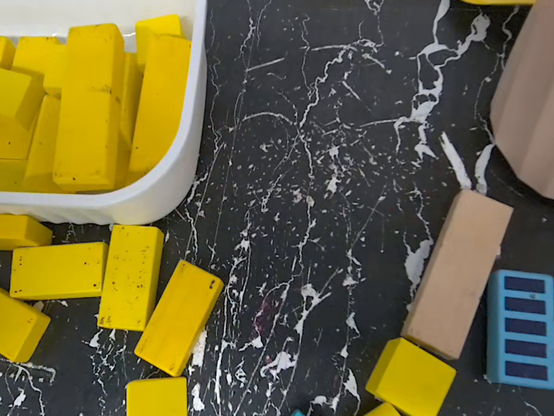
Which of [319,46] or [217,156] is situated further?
[319,46]

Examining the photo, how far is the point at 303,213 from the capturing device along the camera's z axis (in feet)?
0.853

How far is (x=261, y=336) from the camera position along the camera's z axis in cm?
23.4

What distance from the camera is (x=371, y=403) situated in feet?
0.721

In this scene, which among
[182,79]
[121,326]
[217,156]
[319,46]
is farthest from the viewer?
[319,46]

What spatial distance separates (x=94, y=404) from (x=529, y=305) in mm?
257

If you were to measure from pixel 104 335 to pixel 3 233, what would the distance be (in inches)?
3.28

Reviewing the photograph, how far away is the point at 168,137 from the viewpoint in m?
0.244

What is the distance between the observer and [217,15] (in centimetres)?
31.5

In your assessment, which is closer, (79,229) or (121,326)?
(121,326)

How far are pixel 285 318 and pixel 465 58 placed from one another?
0.204m

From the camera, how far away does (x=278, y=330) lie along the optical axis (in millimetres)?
235

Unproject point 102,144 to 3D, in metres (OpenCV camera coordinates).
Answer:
(-0.097, -0.031, 0.218)

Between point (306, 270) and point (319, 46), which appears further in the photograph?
point (319, 46)

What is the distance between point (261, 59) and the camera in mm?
301

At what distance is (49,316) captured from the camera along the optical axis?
240 mm

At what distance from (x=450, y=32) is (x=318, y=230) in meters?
0.161

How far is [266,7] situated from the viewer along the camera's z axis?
316mm

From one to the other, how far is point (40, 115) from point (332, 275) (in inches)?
7.98

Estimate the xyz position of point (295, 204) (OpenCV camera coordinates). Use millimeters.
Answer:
(11, -1, 262)

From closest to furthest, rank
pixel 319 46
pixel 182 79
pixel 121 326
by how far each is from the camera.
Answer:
pixel 121 326, pixel 182 79, pixel 319 46

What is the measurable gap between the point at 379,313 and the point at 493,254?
69mm

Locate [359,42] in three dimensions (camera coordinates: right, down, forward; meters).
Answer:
(0.056, -0.105, 0.303)
